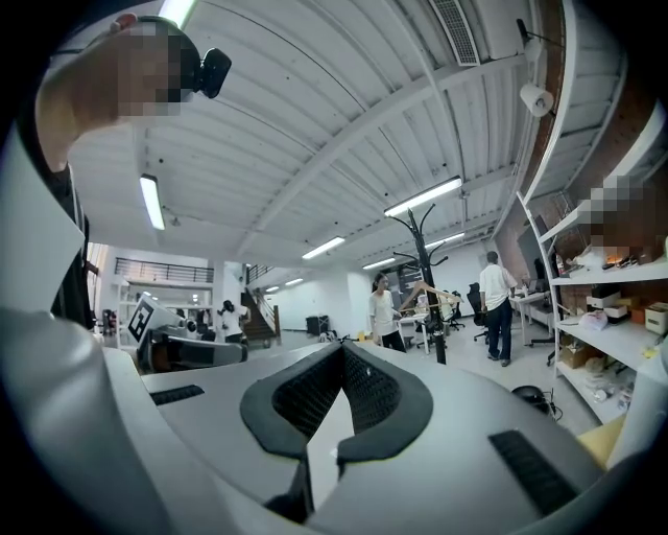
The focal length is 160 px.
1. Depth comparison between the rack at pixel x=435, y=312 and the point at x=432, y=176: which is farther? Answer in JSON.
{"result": "point at x=432, y=176"}
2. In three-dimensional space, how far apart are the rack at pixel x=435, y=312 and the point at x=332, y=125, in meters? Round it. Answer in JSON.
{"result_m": 1.85}
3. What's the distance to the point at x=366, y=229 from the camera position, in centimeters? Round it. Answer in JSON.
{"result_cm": 353}
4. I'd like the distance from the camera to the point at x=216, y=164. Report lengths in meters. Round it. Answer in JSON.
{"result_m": 1.41}
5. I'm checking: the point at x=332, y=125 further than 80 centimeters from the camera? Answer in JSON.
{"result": true}
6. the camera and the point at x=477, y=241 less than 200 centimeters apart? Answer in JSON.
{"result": false}
